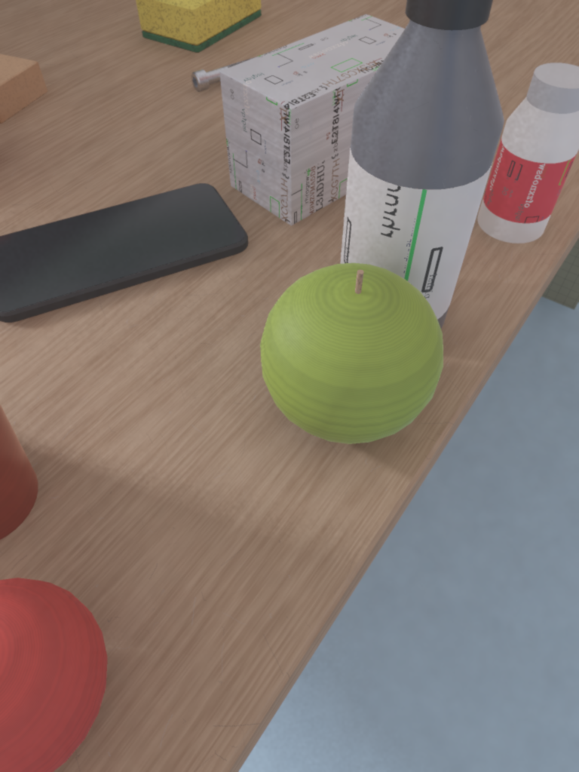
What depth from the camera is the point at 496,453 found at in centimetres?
110.4

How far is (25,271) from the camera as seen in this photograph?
13.07 inches

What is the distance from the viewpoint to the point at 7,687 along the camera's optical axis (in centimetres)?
15.6

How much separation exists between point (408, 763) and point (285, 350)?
2.643ft

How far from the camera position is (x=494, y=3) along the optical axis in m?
0.607

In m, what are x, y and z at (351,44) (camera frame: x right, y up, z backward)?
(0.040, 0.217, -0.359)

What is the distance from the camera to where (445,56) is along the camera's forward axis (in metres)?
0.203

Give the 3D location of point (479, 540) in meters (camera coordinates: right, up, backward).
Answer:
(0.335, -0.272, -0.995)

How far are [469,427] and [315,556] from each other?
0.974 metres

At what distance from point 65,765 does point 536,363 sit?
4.053 feet

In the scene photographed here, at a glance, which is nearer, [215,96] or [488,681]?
[215,96]

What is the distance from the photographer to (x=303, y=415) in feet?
0.760

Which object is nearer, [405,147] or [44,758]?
[44,758]

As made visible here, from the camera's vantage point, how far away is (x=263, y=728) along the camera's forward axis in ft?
0.702

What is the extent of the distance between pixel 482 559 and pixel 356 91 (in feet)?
2.777

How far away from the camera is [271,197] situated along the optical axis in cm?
36.9

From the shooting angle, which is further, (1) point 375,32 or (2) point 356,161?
(1) point 375,32
